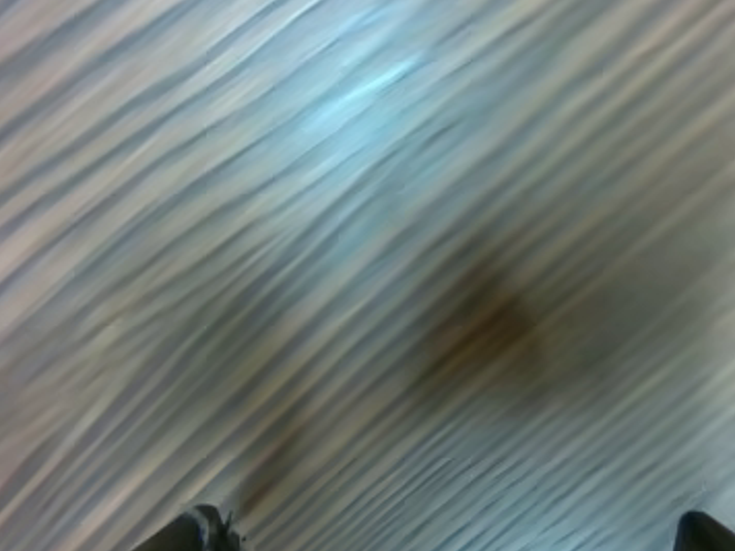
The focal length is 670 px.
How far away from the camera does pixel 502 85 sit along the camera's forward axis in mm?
123

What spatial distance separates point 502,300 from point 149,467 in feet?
0.25

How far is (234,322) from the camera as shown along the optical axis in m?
0.13

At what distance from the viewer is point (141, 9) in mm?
130

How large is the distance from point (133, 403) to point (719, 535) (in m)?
0.11

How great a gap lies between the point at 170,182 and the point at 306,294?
32 millimetres

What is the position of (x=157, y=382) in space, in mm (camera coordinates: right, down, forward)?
(-40, 21, 136)

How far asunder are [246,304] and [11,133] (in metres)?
0.05

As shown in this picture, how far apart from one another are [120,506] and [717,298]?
12.4cm

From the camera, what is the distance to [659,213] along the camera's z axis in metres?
0.12

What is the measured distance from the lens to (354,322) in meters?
0.13

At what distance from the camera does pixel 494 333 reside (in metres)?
0.13

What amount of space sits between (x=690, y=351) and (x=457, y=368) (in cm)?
4.6

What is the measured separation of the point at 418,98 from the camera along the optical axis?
0.12 m

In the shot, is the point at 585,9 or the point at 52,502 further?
the point at 52,502

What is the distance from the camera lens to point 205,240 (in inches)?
5.20

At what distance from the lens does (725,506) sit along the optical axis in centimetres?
12.5

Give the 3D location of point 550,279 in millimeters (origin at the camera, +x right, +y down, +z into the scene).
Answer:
(35, 1, 125)

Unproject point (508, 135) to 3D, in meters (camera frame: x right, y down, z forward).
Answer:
(0.027, -0.026, 0.124)
